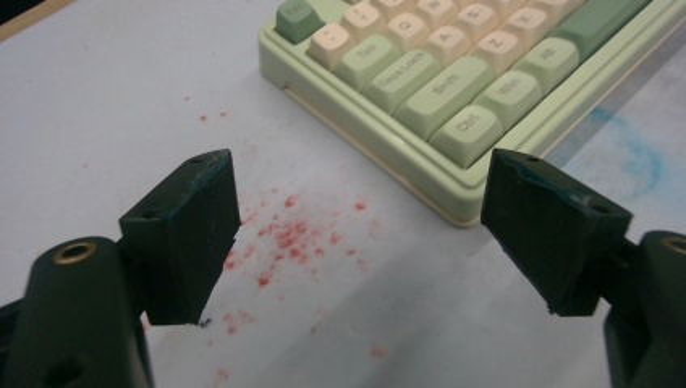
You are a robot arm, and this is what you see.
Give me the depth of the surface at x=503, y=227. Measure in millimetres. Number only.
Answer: 96
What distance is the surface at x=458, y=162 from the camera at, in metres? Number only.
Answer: 0.13
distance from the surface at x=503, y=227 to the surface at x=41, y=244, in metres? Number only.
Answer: 0.21
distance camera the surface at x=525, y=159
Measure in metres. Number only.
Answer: 0.09
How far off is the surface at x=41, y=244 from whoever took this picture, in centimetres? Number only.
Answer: 17
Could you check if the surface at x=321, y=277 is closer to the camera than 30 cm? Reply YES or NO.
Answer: YES
